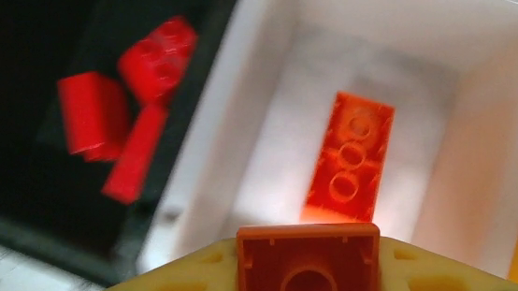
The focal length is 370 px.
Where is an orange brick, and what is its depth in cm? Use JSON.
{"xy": [309, 262], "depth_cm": 7.8}
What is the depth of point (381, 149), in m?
0.178
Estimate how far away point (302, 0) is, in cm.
19.0
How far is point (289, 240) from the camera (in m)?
0.078
